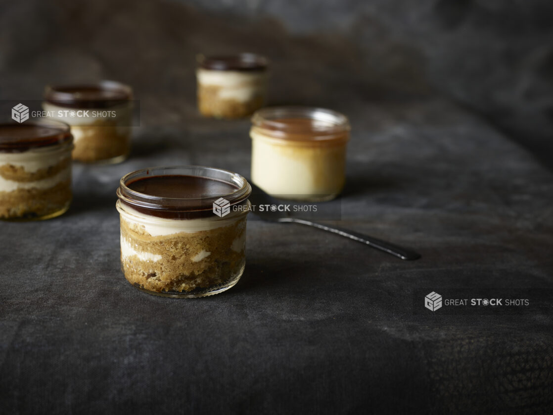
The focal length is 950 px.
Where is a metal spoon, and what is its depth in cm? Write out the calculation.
Position in the image: (352, 235)
Edges: (250, 200), (417, 258)
Size in pixels = √((417 - 250)² + (258 - 200)²) = 177 px
True size ≈ 11.0 cm
Distance = focal length × true size / size in pixels = 950 × 11.0 / 177 = 59.0 cm
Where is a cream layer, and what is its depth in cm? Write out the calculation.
Position in the image: (173, 223)
Edges: (121, 218), (244, 223)
Size in pixels = √((244 - 121)² + (223 - 218)²) = 123 px
True size ≈ 6.2 cm
Distance = focal length × true size / size in pixels = 950 × 6.2 / 123 = 47.9 cm
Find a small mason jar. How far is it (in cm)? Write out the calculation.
Position in the image: (183, 229)
Edges: (169, 295), (196, 166)
Size in pixels = √((196 - 169)² + (295 - 166)²) = 132 px
True size ≈ 6.8 cm
Distance = focal length × true size / size in pixels = 950 × 6.8 / 132 = 48.9 cm
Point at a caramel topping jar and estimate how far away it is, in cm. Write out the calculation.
Position in the image: (299, 152)
Edges: (251, 129), (344, 173)
Size in pixels = √((344 - 251)² + (173 - 129)²) = 103 px
True size ≈ 7.2 cm
Distance = focal length × true size / size in pixels = 950 × 7.2 / 103 = 66.4 cm
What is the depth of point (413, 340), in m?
0.471
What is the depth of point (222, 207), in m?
0.483
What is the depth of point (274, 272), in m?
0.539
